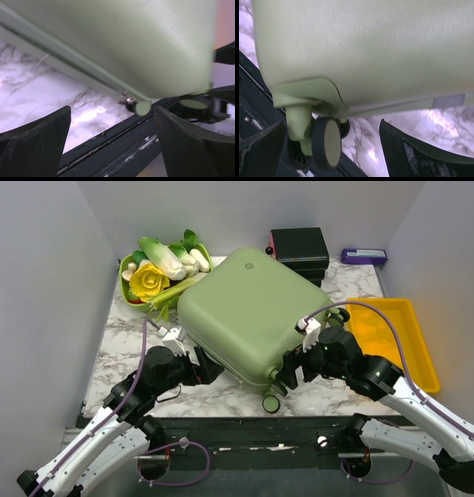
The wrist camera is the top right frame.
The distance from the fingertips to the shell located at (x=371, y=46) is 0.074 m.
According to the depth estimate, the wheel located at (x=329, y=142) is 0.161 m from the camera.
